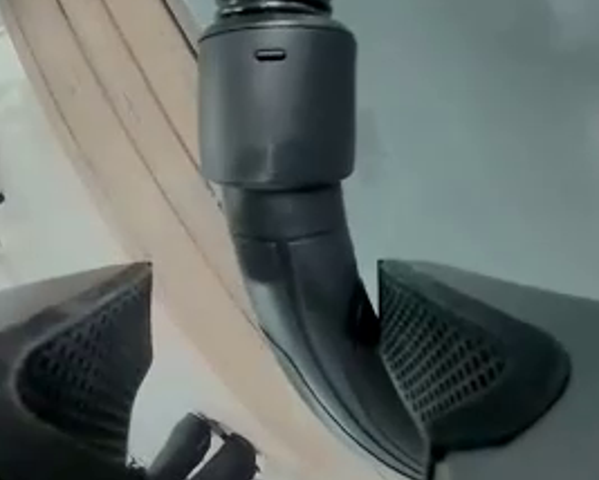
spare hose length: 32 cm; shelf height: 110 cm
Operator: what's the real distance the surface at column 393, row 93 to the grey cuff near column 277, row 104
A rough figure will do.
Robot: 11 centimetres
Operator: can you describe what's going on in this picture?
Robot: a dark grey tube with a wide collar and a curved lower section runs down the middle of the view, between two dark gripper fingers with textured pads. behind it there's a pale tan band with lines along it, next to a plain grey-green surface. a couple of dark, blurry shapes sit near the bottom edge.
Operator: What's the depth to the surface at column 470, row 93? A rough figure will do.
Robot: 14 centimetres
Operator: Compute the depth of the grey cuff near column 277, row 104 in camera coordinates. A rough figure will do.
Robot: 6 centimetres
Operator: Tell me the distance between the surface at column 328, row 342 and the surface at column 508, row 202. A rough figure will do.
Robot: 13 centimetres
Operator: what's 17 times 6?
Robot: 102
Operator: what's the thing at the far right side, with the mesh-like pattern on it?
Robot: a gripper finger
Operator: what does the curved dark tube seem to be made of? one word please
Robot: plastic
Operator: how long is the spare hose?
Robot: 32 cm
